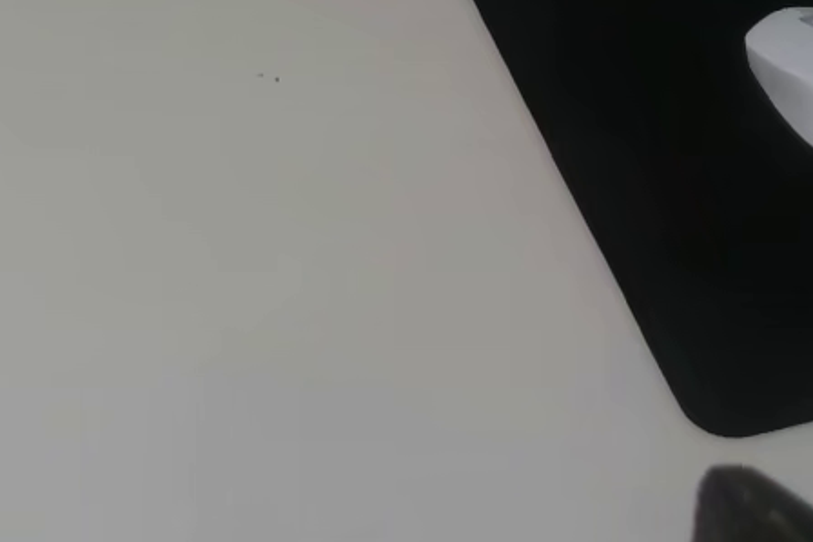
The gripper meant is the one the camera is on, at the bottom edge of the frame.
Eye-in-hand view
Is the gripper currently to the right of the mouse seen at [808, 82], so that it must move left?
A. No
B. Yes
A.
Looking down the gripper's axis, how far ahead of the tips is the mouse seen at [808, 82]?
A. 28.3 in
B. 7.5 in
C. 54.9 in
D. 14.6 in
D.
